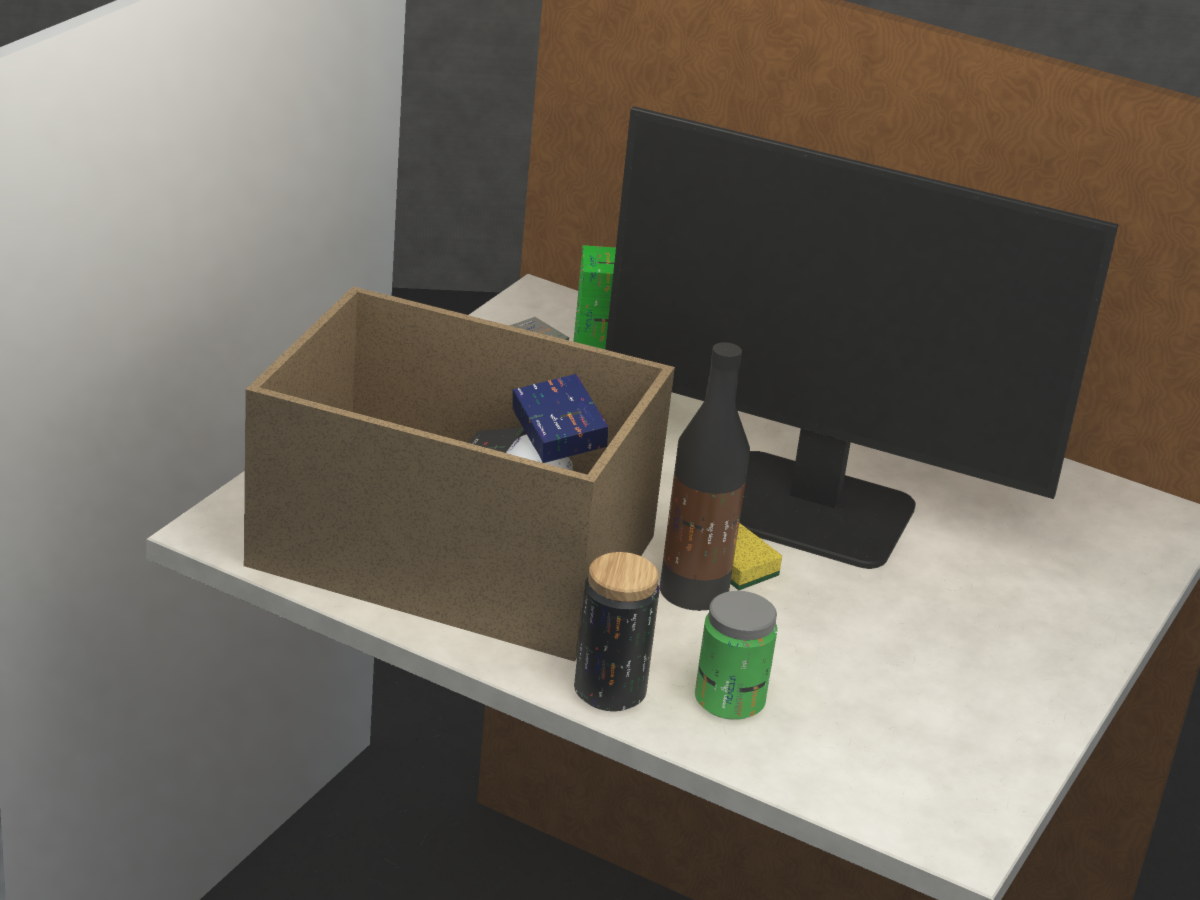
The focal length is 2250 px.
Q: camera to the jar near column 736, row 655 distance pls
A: Roughly 222 centimeters.
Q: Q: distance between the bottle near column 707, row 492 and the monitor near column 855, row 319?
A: Looks like 28 centimeters.
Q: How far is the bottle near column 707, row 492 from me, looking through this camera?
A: Maybe 235 centimeters.
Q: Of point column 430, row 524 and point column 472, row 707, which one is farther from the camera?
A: Point column 472, row 707, by depth.
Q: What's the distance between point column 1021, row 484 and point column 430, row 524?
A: Close to 67 centimeters.
